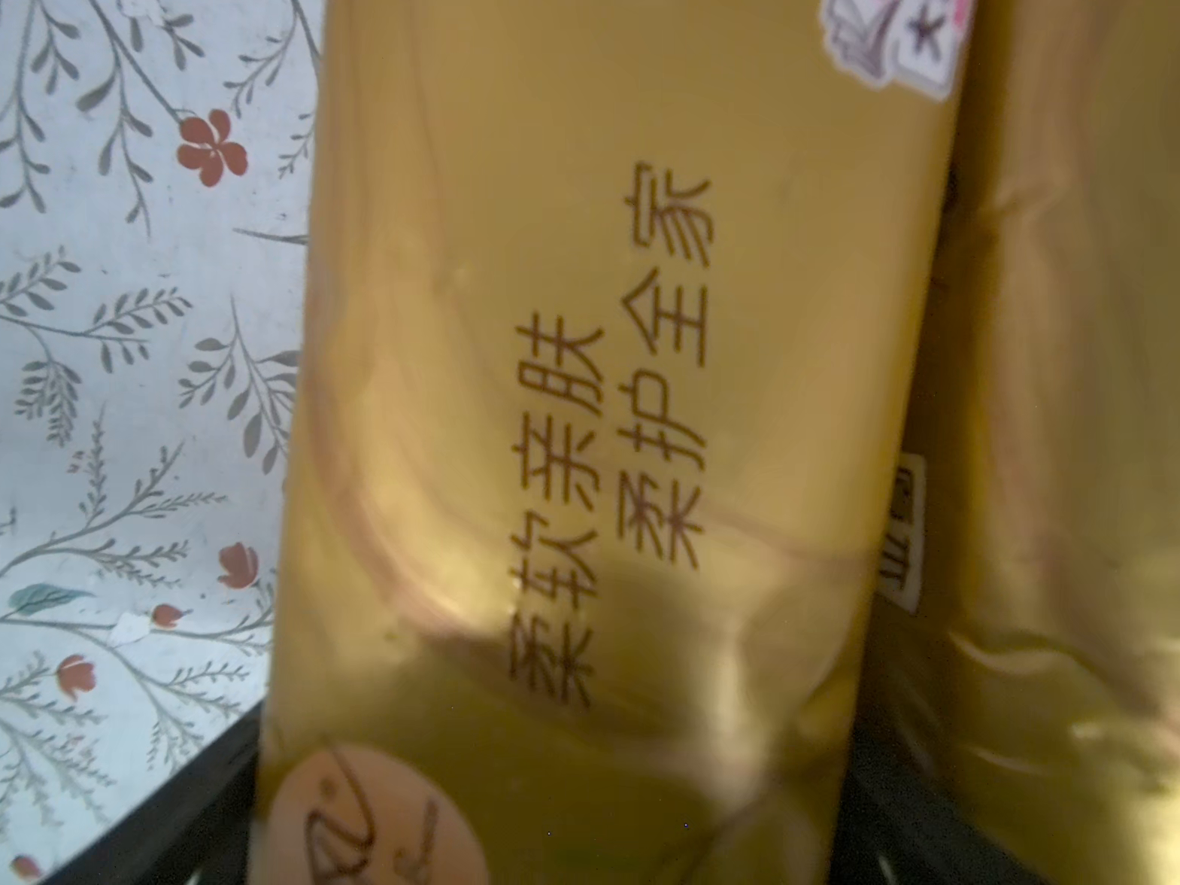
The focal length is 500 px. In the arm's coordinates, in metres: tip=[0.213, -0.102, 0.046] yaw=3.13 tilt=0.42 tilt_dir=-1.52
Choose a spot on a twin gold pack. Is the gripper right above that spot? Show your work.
Twin gold pack: at (1134, 451)
Spot straight below the gripper: (560, 623)
Error right in the picture ≈ 0.067 m
Error up in the picture ≈ 0.050 m
Picture right, in the arm's axes = (cos(yaw), sin(yaw)) = (cos(3.13), sin(3.13)) = (-1.000, 0.012)
Picture up, in the arm's axes = (-sin(yaw), cos(yaw)) = (-0.012, -1.000)
Move = error right · picture right + error up · picture up = 0.067 · (-1.000, 0.012) + 0.050 · (-0.012, -1.000) = (-0.068, -0.049) m
Target = tip + move = (0.213, -0.102) + (-0.068, -0.049) = (0.145, -0.151) m
Distance to move = √((-0.068)² + (-0.049)²) = 0.084 m
Lined up (within 0.02 m)? 0.084 ≥ 0.02, so no
